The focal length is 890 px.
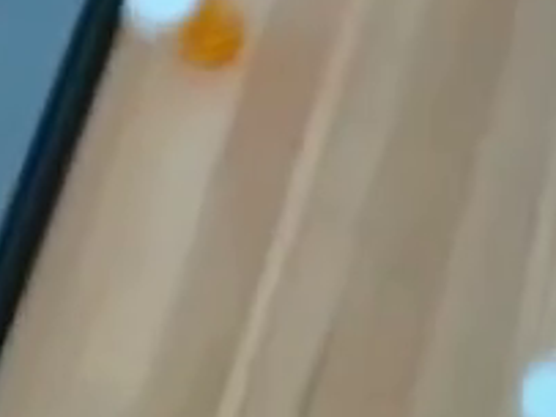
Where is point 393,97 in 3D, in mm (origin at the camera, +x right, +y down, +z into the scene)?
(60, -60, 474)

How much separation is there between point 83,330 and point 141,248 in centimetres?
5.7

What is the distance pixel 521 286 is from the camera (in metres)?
0.429

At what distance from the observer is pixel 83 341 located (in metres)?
0.510

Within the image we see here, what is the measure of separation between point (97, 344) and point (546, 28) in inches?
11.65

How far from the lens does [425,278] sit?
446 millimetres

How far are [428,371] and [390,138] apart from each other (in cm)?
11.9

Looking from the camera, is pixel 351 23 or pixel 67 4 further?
pixel 67 4

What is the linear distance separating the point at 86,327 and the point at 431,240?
0.203 metres

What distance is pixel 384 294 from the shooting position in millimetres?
452

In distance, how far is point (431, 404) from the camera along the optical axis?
43.1 centimetres

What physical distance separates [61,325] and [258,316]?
12.4 centimetres

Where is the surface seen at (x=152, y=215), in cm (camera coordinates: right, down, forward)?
(-7.4, 0.3, 51.3)

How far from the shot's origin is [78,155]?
543 mm

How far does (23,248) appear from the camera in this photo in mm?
529

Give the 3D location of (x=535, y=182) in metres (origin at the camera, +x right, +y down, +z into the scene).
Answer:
(0.122, -0.013, 0.437)

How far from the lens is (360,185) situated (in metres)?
0.471

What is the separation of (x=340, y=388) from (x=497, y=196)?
0.396 ft

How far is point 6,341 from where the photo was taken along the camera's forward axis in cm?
52.9
